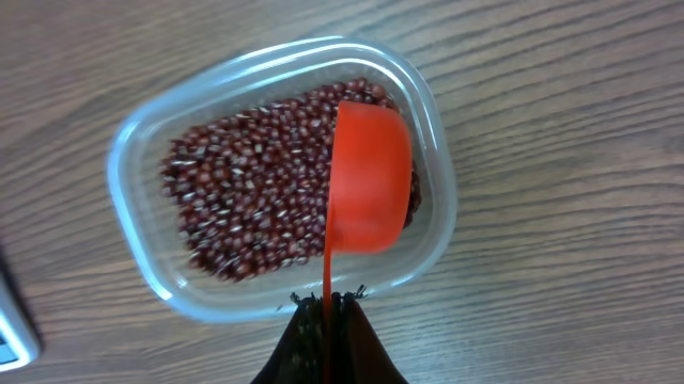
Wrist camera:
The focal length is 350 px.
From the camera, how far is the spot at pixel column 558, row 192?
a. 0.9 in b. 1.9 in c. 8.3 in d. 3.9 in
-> c
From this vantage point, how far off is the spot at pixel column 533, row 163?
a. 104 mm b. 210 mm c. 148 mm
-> b
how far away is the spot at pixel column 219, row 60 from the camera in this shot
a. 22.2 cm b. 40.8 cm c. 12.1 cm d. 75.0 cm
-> a
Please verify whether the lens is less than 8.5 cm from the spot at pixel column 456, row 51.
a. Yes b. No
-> b
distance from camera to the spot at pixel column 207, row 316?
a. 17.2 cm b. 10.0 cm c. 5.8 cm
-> a
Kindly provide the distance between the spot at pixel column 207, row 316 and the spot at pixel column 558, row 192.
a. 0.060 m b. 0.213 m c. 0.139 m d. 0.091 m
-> b
